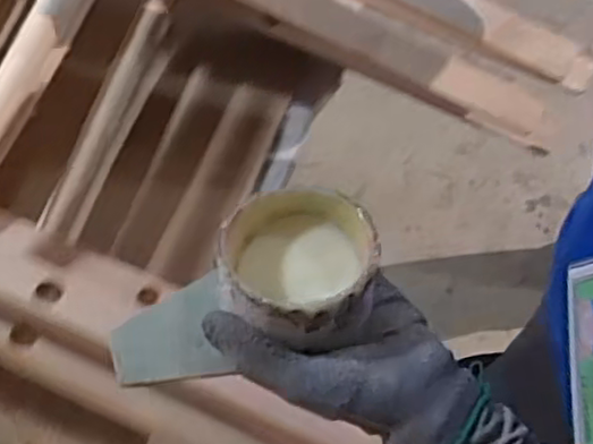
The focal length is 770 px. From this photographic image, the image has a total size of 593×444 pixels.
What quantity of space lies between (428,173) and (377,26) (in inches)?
35.62

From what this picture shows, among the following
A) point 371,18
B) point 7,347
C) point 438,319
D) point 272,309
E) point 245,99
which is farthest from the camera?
point 438,319

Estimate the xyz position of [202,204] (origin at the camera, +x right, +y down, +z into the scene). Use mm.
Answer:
(-86, -16, 707)

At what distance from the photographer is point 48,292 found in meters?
0.54

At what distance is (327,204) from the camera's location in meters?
0.42

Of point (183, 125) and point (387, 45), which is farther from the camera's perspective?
point (183, 125)

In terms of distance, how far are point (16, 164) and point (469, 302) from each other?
3.182 feet

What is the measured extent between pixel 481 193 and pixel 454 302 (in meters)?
0.23

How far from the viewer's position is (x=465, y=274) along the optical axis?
1491mm

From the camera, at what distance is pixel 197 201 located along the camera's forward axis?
0.70 m

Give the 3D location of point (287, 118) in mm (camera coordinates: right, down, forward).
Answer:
(-9, -101, 751)

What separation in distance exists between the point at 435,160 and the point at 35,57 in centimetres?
104.9

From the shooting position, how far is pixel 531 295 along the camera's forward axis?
1.48 metres

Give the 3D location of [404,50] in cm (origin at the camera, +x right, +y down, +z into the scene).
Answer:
(9.2, -14.7, 65.7)

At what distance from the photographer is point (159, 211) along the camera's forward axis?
724mm

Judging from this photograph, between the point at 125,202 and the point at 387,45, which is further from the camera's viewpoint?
the point at 125,202

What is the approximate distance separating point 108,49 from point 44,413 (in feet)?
1.16

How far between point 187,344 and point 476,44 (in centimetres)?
38.9

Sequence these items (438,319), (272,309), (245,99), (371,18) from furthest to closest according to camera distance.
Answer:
(438,319) > (245,99) > (371,18) > (272,309)

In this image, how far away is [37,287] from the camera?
0.54 metres

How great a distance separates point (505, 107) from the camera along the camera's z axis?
69.0 cm

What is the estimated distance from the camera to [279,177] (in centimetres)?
74.3

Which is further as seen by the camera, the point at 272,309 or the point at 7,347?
the point at 7,347
